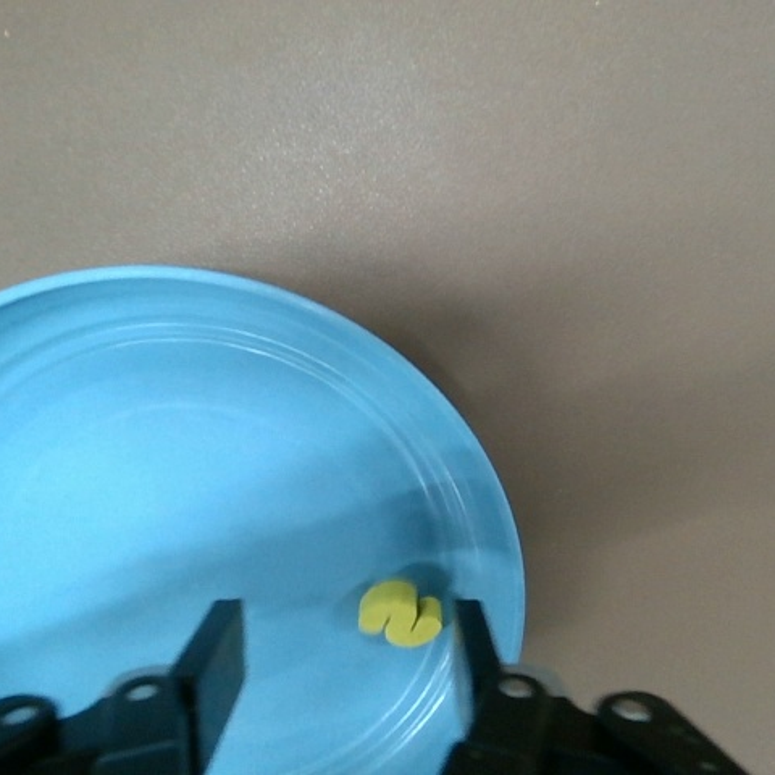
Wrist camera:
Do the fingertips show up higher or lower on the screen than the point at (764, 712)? Higher
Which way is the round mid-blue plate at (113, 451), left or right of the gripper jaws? Left
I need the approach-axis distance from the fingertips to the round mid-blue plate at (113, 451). Roughly 1.7 centimeters
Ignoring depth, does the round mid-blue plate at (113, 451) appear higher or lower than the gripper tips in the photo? Higher
